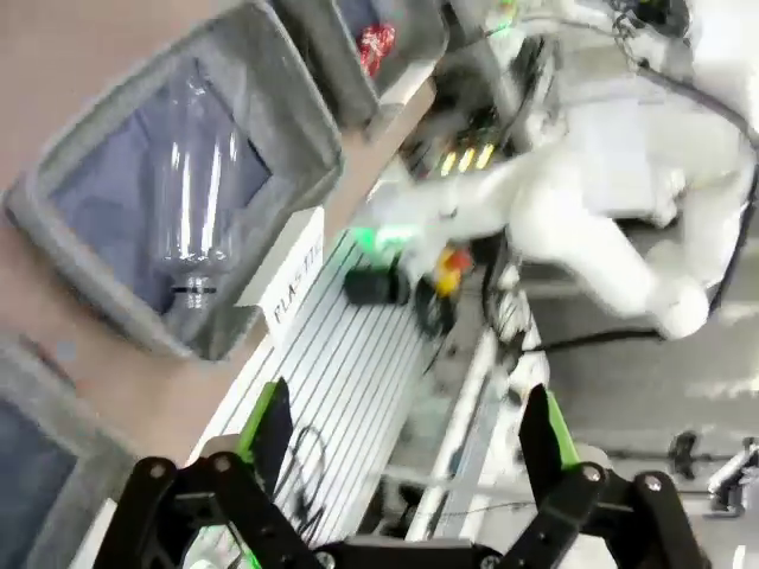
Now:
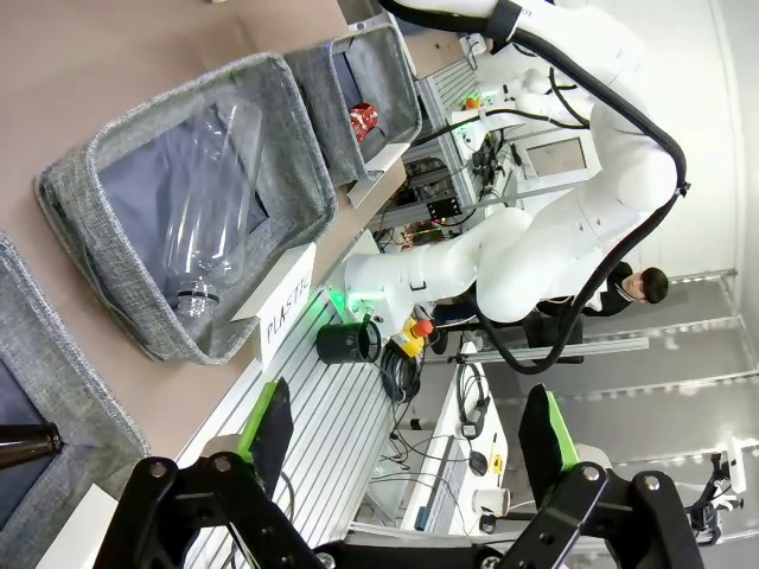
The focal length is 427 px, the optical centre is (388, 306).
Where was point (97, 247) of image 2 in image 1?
[68, 271]
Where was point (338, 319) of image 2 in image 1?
[366, 260]
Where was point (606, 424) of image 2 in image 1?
[649, 345]
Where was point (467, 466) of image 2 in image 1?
[502, 403]
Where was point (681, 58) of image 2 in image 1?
out of view
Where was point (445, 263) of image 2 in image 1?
[478, 199]
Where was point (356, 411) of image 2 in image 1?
[389, 352]
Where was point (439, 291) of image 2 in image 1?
[473, 226]
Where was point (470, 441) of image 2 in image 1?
[507, 375]
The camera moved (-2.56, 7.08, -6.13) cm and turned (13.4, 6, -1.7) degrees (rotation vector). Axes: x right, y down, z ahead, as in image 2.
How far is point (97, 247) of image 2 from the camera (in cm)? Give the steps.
Match in image 1: (68, 271)
Lens distortion: too large to triangulate
Estimated depth ≈ 28.5 cm
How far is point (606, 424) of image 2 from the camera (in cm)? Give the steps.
Match in image 1: (649, 345)
Lens distortion: too large to triangulate
Estimated depth ≈ 213.0 cm
